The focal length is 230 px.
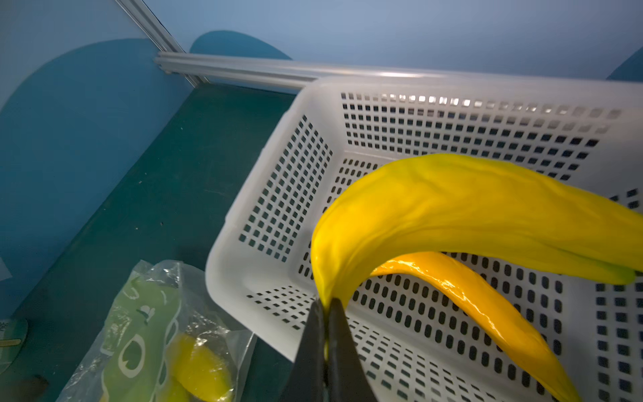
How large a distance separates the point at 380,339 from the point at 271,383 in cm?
14.2

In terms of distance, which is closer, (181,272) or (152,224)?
(181,272)

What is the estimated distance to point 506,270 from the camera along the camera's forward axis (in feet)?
0.770

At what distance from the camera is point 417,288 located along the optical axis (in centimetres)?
24.6

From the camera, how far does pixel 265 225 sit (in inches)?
10.27

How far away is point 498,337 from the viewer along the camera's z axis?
187mm

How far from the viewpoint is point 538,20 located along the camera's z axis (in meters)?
0.216

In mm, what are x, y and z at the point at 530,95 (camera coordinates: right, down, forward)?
(188, -81, 200)

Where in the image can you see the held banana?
(452, 208)

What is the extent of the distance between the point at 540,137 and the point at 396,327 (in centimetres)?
22.5

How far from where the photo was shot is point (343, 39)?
13.34 inches

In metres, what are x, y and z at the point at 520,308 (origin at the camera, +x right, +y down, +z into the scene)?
(0.192, 0.103, 0.215)

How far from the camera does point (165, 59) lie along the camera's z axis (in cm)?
53.6

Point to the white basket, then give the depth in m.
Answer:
[222, 257], 0.221 m

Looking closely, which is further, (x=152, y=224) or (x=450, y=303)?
(x=152, y=224)

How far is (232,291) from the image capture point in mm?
204

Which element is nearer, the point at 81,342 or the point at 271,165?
the point at 271,165

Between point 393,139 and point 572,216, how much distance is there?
209 millimetres

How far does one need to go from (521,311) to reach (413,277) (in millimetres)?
96
